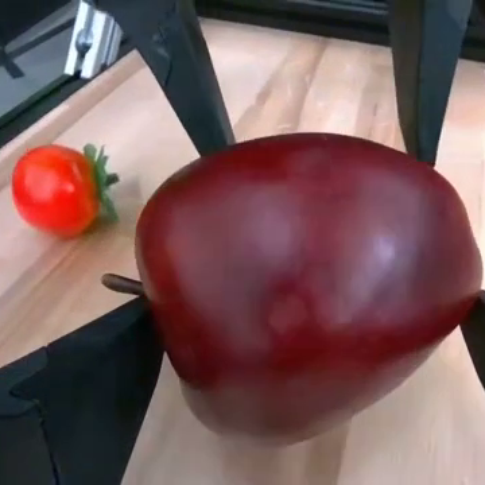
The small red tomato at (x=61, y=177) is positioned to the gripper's left.
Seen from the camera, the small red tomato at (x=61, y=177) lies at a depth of 152 mm.
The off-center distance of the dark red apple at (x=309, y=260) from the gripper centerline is 6 mm left.
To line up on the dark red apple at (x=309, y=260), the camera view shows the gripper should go up.
